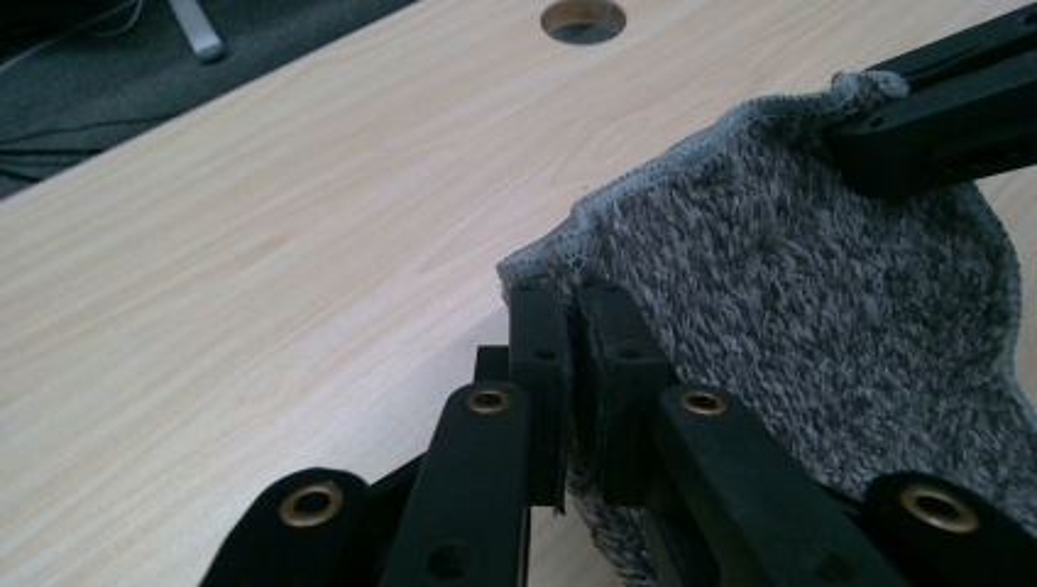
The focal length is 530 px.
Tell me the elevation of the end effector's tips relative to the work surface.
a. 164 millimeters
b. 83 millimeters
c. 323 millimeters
b
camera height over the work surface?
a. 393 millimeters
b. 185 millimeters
b
